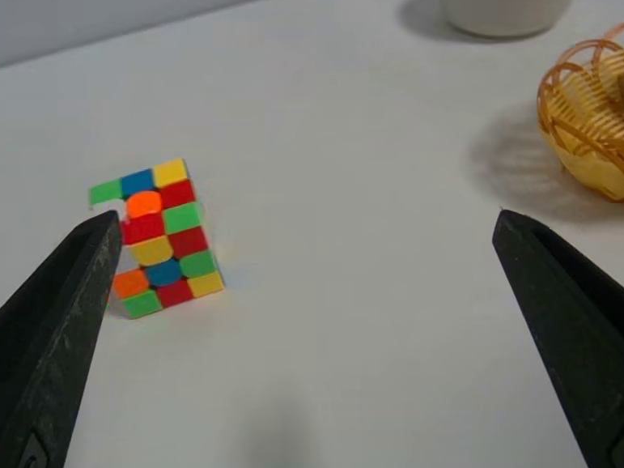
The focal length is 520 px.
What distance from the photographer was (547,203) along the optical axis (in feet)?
1.042

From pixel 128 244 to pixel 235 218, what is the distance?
0.097m

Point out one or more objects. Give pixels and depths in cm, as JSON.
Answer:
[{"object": "basket", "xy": [589, 151], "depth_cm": 28.3}]

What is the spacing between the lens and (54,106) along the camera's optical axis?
0.453 m

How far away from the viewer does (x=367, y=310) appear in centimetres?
27.6

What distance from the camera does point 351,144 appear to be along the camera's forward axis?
373 millimetres

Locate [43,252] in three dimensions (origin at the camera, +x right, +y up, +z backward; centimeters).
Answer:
(-17.7, -1.2, -32.9)

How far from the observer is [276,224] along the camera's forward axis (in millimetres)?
326

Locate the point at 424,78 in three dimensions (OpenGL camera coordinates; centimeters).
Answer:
(8.7, 12.2, -42.1)

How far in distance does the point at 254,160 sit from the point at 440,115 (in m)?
0.138

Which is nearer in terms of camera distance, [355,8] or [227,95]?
[227,95]

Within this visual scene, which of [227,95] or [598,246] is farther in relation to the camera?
[227,95]

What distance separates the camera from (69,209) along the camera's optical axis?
0.355 m

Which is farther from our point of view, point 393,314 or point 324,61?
point 324,61

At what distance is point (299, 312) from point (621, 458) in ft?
0.666

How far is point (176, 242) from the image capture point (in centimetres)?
25.5

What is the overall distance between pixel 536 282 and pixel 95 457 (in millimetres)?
213

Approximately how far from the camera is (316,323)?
27.3 centimetres
